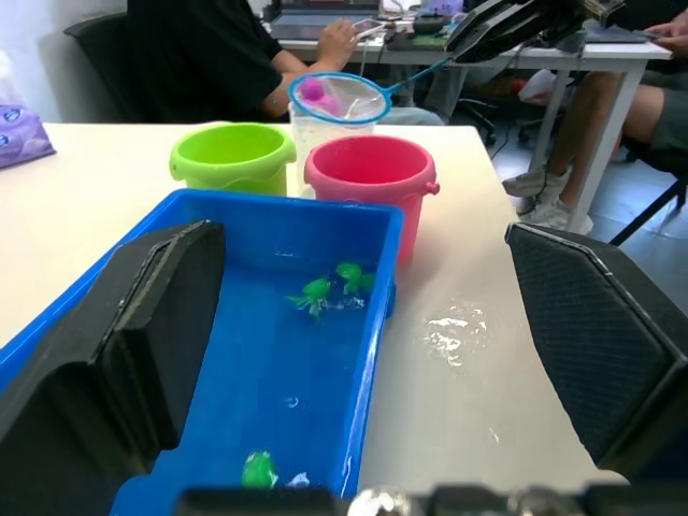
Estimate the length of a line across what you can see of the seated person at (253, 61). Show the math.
Actual span ~ 48.2 cm
Endpoints: (135, 61), (347, 61)
Span in the image = 347 - 135 = 212 px
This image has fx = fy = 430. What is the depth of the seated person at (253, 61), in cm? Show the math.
Distance = focal length * actual span / span in the image = 430 * 48.2 / 212 = 97.8 cm
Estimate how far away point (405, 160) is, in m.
0.40
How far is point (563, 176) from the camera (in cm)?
158.3
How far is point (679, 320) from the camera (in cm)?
6.0
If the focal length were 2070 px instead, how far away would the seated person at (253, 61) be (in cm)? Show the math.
Distance = focal length * actual span / span in the image = 2070 * 48.2 / 212 = 470.6 cm
